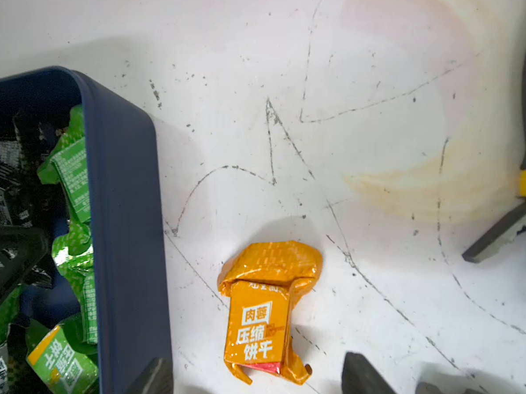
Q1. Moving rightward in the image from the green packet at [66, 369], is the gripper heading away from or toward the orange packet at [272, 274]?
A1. toward

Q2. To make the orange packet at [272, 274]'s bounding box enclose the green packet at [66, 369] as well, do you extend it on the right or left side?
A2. left

